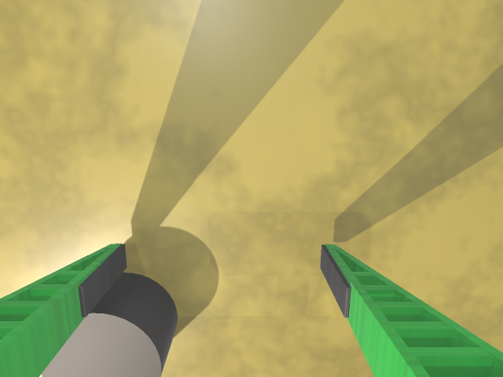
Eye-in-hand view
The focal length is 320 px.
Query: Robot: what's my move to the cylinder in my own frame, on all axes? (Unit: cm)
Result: Left: 4 centimeters, down: 2 centimeters and back: 2 centimeters.
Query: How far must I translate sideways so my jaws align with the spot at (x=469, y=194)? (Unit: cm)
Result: Right: 11 centimeters.
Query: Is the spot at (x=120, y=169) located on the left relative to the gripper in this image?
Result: Yes.
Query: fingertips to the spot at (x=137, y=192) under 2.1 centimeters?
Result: No.
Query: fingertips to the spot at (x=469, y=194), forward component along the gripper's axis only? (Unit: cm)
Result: 1 centimeter.
